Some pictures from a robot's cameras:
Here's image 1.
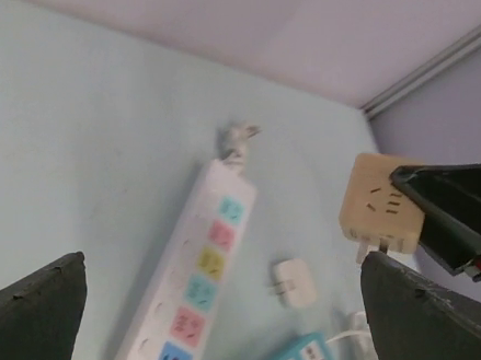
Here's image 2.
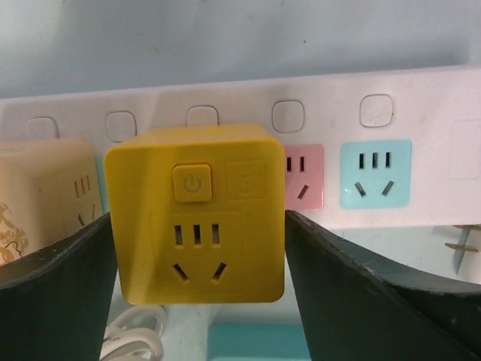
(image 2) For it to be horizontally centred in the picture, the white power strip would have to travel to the left.
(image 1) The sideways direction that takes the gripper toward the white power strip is left.
